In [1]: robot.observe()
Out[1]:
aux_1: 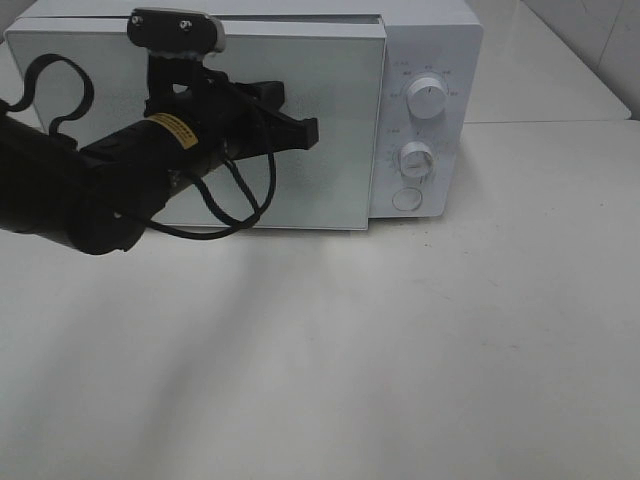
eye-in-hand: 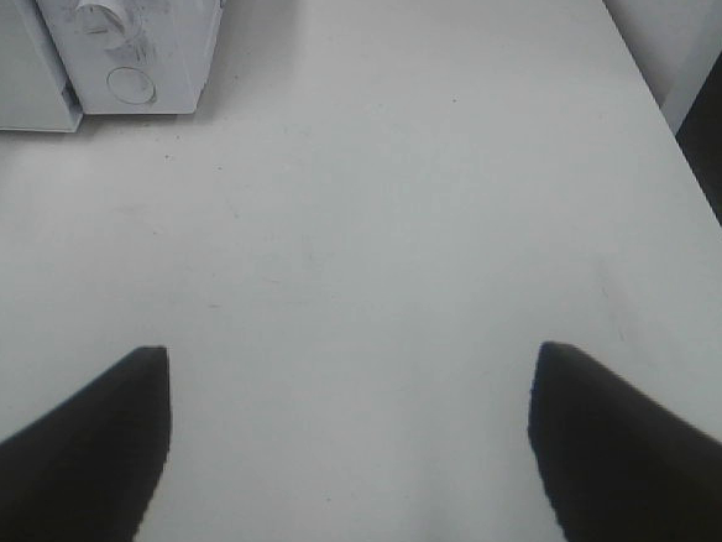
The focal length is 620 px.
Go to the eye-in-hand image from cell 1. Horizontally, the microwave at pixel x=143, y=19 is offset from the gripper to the left.
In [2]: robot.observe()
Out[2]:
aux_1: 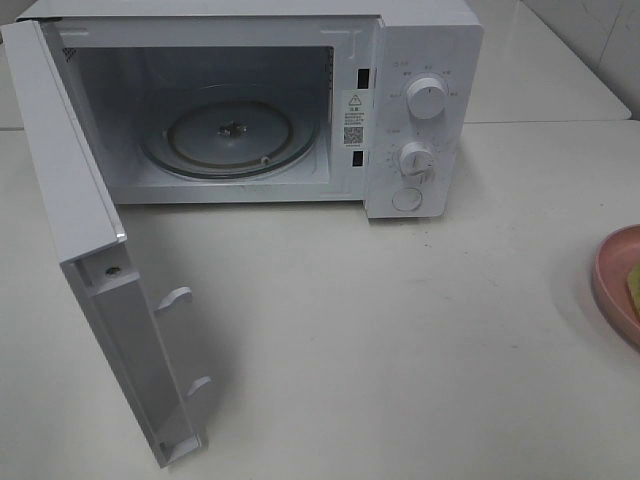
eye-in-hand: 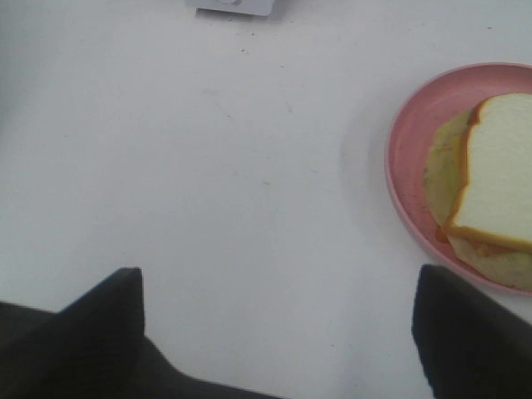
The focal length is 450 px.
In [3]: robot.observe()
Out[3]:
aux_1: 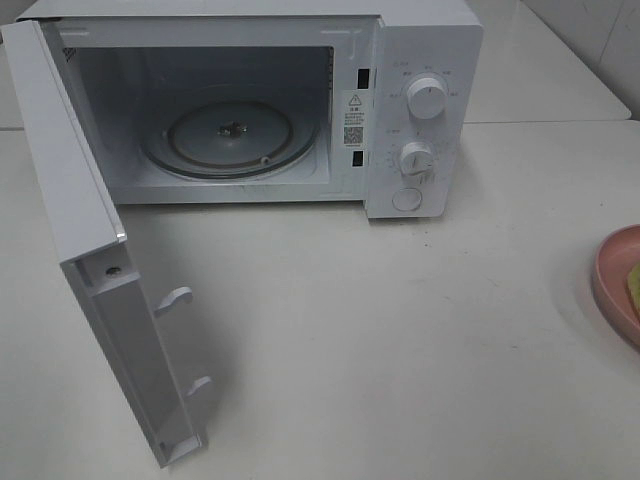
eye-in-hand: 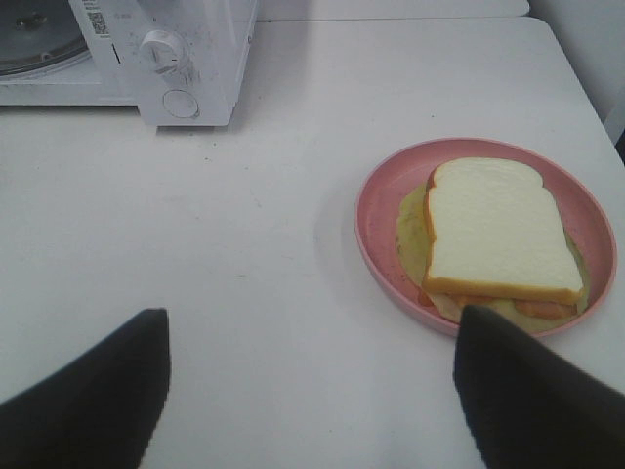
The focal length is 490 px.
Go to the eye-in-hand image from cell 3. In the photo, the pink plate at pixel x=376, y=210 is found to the right of the gripper.
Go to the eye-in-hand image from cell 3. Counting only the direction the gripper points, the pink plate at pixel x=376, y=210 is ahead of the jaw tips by 0.32 metres.
